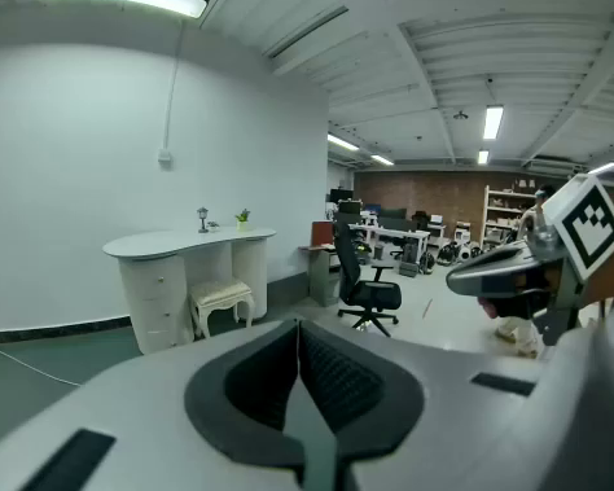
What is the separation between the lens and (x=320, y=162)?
2.519 m

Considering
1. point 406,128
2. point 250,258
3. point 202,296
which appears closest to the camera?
point 202,296

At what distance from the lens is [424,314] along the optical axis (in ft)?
7.607

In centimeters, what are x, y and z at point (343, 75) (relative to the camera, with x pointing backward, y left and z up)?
(-197.4, -50.5, 217.8)

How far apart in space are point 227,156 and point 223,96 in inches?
22.70

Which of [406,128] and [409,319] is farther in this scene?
[406,128]

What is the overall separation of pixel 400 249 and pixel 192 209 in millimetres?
5059

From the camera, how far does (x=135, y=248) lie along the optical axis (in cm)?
88.1

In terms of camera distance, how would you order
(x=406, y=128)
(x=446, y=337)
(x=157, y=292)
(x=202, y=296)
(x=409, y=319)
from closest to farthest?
(x=157, y=292) → (x=202, y=296) → (x=446, y=337) → (x=409, y=319) → (x=406, y=128)

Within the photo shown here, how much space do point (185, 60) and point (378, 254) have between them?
189.95 inches

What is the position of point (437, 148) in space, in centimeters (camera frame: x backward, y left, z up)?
(-417.5, -340.3, 242.9)

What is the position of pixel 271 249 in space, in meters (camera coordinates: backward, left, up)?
(-2.211, 0.406, -0.048)

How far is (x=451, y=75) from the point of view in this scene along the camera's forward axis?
1534 mm

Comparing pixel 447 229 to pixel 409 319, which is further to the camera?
pixel 447 229

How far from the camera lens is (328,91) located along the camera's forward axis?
7.781ft

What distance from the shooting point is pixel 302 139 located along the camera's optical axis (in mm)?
2200

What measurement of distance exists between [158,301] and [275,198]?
1.518 m

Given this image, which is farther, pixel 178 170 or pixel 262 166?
pixel 262 166

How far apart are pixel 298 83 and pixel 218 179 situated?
1633mm

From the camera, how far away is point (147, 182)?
1.169 m

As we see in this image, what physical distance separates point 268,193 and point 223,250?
770mm

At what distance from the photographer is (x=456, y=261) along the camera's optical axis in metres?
4.358

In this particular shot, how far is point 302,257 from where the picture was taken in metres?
2.610
